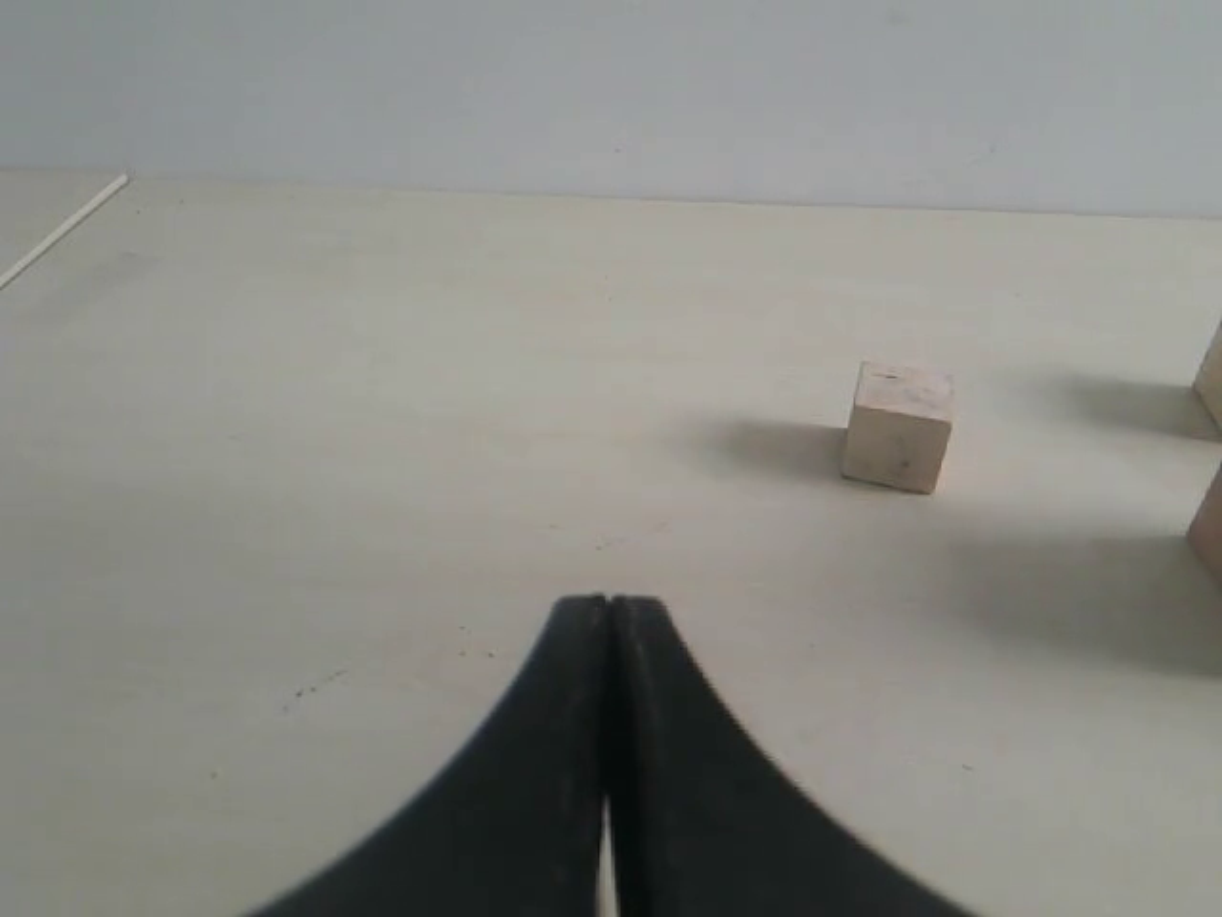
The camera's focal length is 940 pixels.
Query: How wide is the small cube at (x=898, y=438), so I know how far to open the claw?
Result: Maybe 4.0 centimeters.
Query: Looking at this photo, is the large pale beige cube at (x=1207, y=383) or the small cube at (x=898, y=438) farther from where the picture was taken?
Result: Looks like the large pale beige cube.
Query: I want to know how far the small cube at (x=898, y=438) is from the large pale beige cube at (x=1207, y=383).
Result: Approximately 19.3 centimeters.
